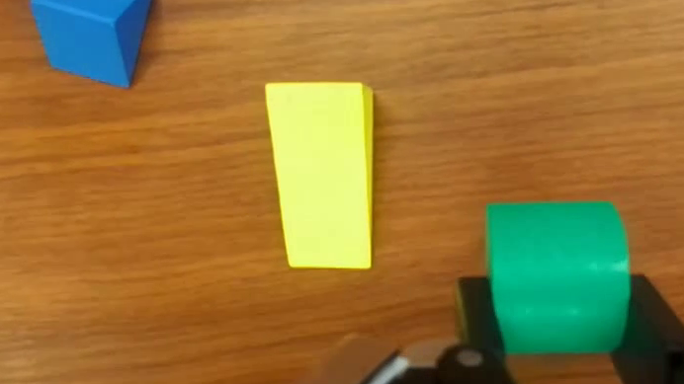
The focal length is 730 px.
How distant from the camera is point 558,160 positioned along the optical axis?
243 millimetres

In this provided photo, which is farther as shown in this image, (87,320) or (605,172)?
(87,320)

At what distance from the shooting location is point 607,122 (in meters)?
0.239

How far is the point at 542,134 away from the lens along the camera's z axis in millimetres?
244

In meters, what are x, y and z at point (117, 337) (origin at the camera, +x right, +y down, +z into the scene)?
(-0.083, 0.055, 0.282)

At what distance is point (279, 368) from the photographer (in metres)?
0.271

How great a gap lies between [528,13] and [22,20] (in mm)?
178

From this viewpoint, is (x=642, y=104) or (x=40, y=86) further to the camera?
(x=40, y=86)

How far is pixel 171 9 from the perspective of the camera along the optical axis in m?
0.269

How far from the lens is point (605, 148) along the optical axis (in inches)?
9.43

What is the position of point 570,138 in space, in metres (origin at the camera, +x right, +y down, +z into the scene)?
(0.078, -0.019, 0.242)

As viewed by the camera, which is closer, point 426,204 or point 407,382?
point 407,382

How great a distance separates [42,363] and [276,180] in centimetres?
11.6

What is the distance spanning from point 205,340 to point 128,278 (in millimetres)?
36

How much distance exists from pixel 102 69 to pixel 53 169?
0.043 metres

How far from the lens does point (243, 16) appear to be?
0.865ft

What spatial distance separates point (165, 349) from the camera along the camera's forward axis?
0.279 meters

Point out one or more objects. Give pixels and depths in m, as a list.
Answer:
- semi cylinder (560, 270): 0.152 m
